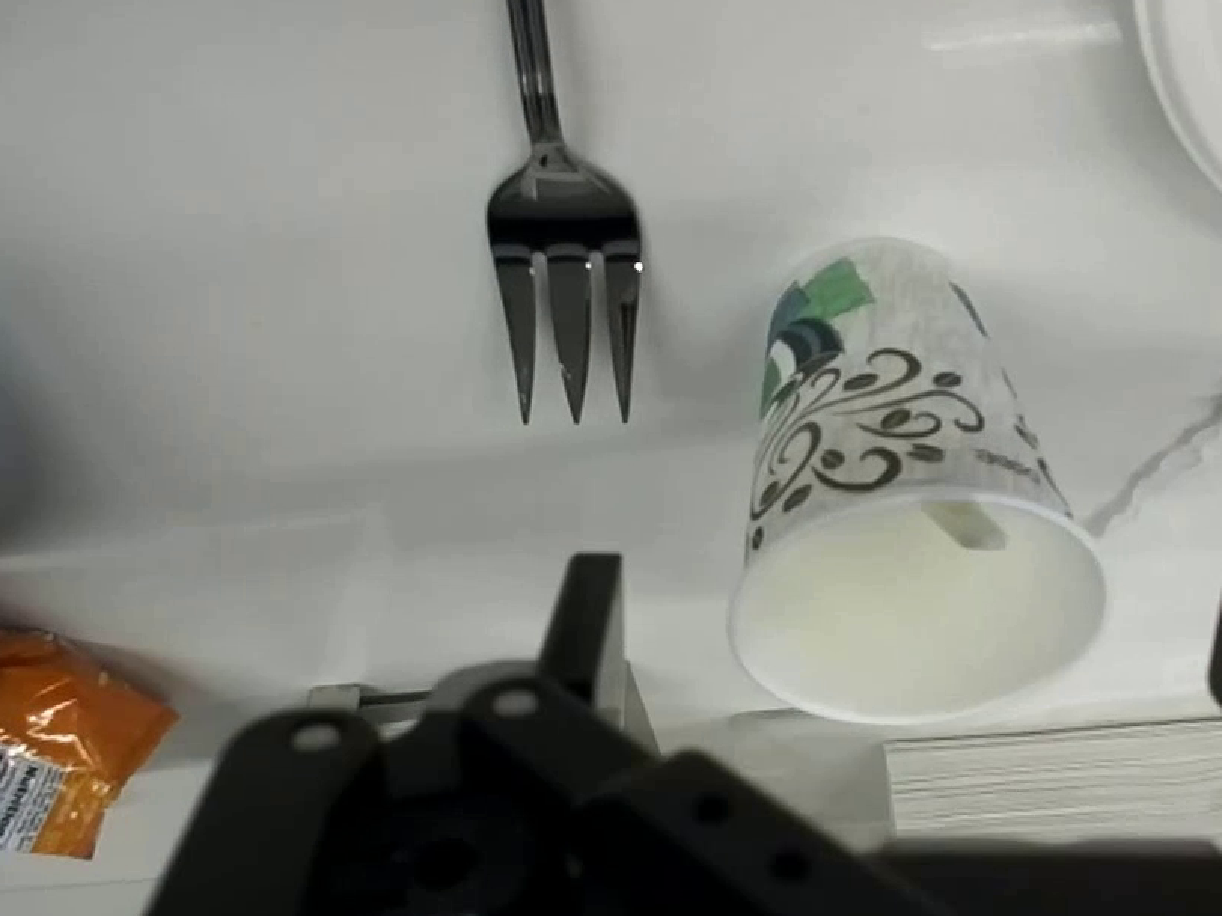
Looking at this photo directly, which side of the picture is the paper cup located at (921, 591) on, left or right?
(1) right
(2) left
1
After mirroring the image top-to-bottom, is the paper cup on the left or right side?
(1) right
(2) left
1
